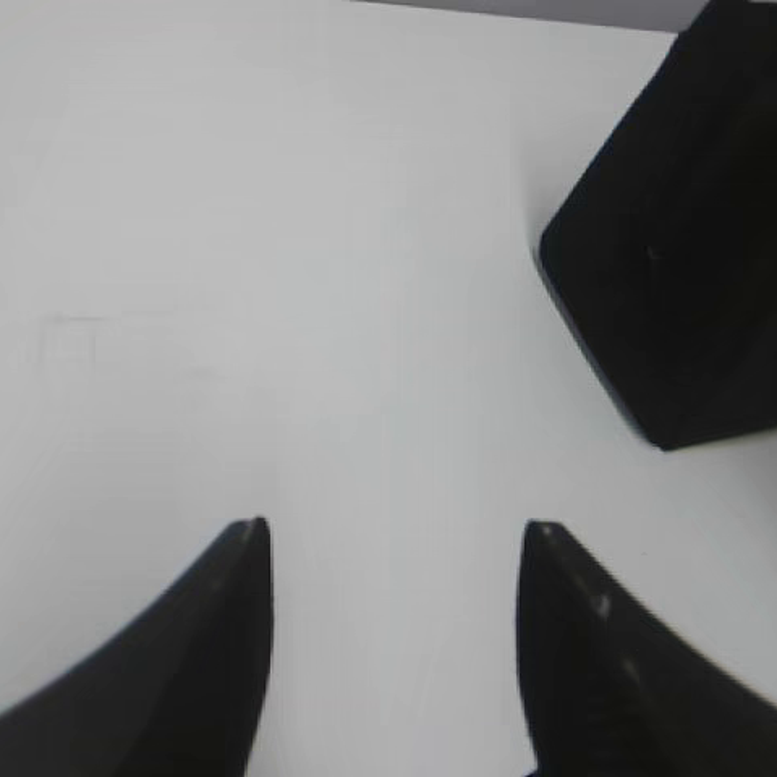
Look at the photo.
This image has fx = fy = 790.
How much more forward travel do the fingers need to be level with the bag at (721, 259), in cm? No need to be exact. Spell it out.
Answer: Twenty-six centimetres.
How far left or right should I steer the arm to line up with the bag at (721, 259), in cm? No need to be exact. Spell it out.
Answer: Fifteen centimetres right.
